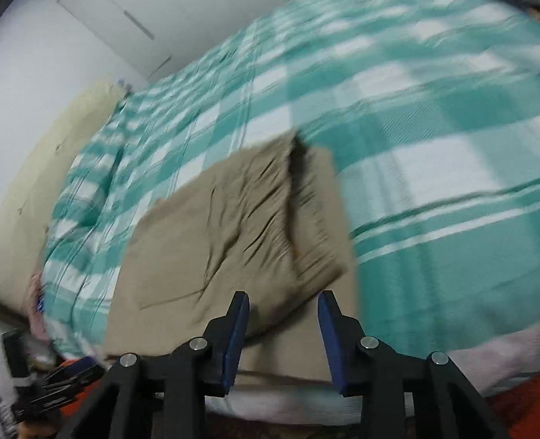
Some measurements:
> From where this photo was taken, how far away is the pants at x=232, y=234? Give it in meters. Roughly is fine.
0.18
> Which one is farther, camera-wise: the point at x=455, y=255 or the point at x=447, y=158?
point at x=447, y=158
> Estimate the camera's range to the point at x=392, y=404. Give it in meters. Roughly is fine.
0.04
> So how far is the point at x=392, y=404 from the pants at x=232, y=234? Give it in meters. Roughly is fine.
0.16
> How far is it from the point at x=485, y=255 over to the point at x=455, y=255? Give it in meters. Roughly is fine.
0.02
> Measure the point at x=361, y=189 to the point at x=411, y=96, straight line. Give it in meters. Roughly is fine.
0.14
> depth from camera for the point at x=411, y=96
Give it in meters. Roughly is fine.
0.20
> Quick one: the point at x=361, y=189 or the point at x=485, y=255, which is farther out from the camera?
point at x=361, y=189
